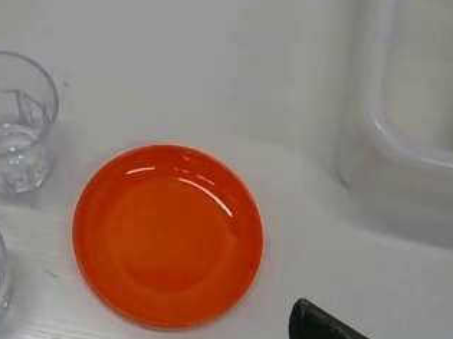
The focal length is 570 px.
Please work out how wide the orange plate at (x=166, y=230) is. Answer in centimetres. Format: JSON

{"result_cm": 15.1}

